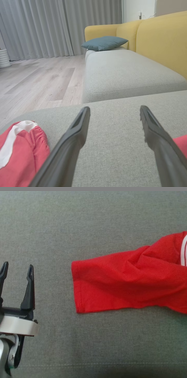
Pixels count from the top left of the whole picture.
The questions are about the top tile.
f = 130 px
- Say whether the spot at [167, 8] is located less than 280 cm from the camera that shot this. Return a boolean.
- True
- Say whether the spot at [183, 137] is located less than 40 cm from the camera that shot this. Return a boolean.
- True
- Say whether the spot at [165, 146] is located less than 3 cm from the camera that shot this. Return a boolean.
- False
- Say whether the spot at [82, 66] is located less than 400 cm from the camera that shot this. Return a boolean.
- True
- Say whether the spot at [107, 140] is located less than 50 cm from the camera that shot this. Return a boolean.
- True
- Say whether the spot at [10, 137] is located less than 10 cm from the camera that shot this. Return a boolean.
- False
